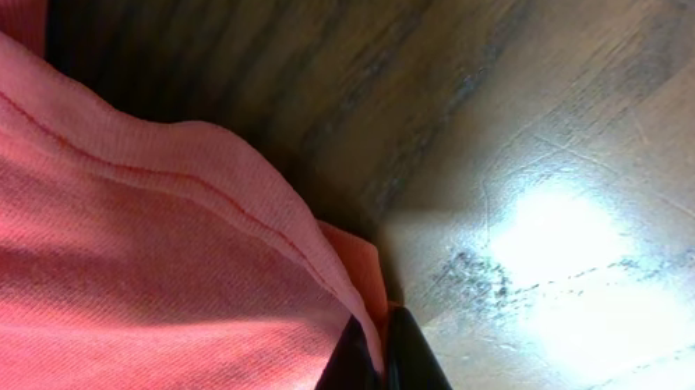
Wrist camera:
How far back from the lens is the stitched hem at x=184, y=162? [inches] 3.2
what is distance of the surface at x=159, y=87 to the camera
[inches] 3.1
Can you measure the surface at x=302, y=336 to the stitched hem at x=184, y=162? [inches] 1.8
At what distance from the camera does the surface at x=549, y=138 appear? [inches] 3.0
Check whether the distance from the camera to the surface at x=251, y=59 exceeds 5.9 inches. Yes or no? no
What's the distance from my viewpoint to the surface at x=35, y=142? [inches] 3.2
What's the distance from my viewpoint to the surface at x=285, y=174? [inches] 3.3
